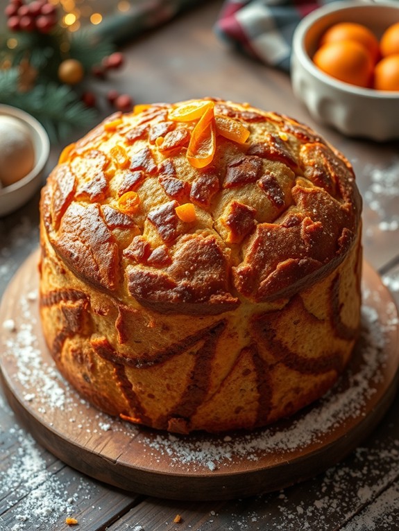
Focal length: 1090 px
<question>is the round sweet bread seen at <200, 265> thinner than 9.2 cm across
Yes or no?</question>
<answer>No</answer>
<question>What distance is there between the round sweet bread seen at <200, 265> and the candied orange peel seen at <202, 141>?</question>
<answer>8.2 cm</answer>
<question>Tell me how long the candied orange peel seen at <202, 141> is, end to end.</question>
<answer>3.8 cm</answer>
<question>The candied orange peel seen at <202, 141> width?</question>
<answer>1.6 cm</answer>
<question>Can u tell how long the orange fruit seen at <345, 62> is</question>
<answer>5.2 cm</answer>
